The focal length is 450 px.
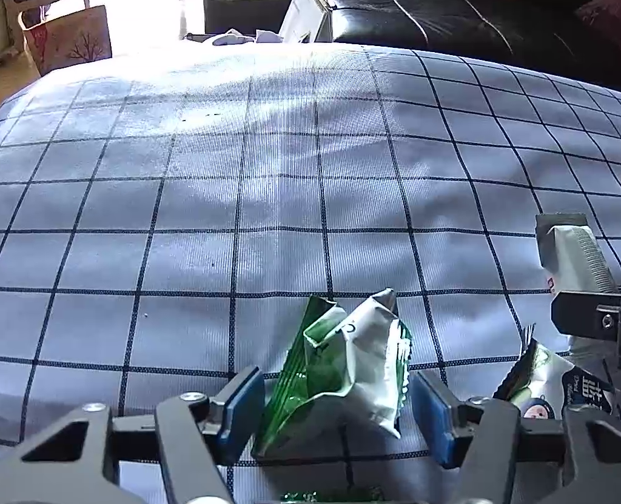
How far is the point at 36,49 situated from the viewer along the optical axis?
2.009ft

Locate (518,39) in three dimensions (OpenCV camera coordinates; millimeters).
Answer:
(577, -612, 1088)

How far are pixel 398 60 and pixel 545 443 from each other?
30.1 centimetres

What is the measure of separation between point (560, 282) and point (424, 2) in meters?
1.397

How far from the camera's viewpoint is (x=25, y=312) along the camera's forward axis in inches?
6.64

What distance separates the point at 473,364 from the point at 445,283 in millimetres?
41

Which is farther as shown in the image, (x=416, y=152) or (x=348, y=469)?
(x=416, y=152)

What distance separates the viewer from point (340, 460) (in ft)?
0.465

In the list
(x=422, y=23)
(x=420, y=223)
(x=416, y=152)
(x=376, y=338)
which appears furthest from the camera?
(x=422, y=23)

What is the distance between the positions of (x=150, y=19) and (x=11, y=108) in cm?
243.9

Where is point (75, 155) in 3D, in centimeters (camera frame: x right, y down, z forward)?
(-13.7, -5.6, 23.5)

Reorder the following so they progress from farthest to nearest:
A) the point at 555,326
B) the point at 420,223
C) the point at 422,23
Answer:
the point at 422,23, the point at 420,223, the point at 555,326

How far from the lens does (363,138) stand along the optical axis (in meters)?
0.254

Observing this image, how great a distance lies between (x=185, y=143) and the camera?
244 millimetres

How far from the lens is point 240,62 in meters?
0.302

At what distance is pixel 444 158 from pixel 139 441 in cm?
21.9

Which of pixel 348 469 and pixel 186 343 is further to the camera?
pixel 186 343

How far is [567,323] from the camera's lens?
6.23 inches

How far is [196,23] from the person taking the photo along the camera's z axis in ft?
7.059

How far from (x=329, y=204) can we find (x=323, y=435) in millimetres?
113

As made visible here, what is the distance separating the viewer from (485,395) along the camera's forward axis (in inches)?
6.26

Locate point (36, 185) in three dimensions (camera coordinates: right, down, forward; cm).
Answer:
(-15.3, -3.8, 21.8)

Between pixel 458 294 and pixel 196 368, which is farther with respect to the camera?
pixel 458 294
